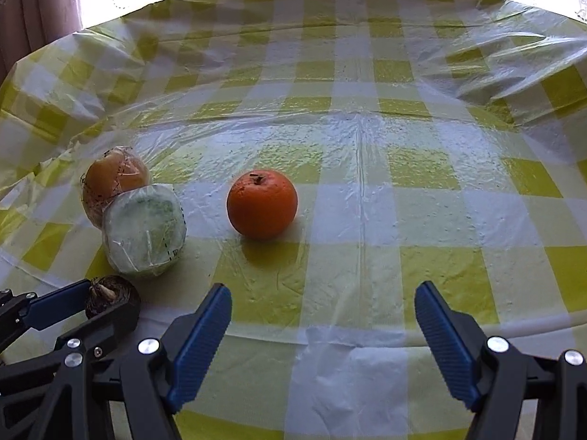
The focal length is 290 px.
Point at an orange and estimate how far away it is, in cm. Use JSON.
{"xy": [261, 203], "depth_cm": 16.6}
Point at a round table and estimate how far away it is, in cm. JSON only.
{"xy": [420, 184], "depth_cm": 21.7}
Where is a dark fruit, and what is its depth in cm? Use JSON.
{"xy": [108, 291], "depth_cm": 12.8}
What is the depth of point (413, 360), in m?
0.126
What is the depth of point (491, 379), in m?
0.061
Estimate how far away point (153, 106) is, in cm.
36.5
